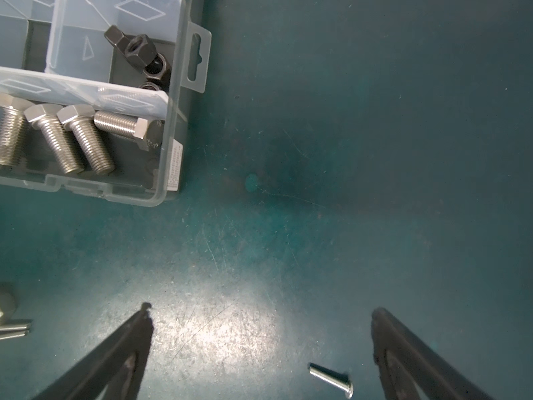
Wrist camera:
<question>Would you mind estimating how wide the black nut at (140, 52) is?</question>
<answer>2.4 centimetres, roughly.</answer>
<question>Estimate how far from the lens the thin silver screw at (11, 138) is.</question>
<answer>Around 17.3 centimetres.</answer>
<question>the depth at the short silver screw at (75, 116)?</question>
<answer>It's 17.0 centimetres away.</answer>
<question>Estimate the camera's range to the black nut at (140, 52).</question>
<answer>Depth: 17.3 centimetres.</answer>
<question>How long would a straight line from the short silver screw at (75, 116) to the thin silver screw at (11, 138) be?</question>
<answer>5.4 centimetres or so.</answer>
